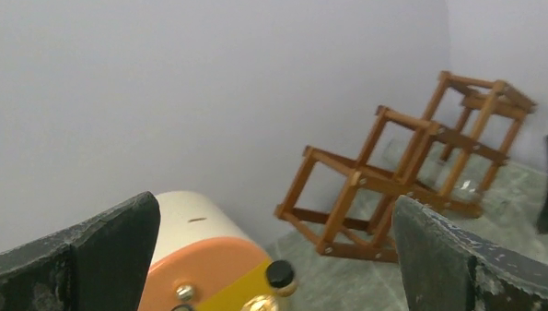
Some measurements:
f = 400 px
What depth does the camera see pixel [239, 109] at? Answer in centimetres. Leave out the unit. 68.7
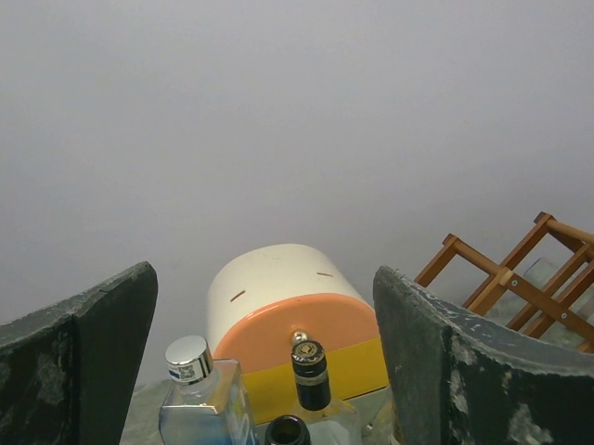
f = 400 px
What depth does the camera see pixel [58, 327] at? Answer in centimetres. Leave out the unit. 8.2
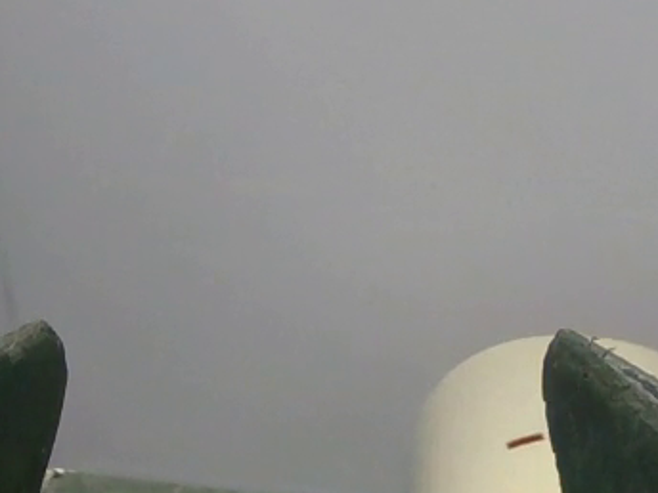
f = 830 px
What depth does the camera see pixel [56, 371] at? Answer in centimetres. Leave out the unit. 14.4
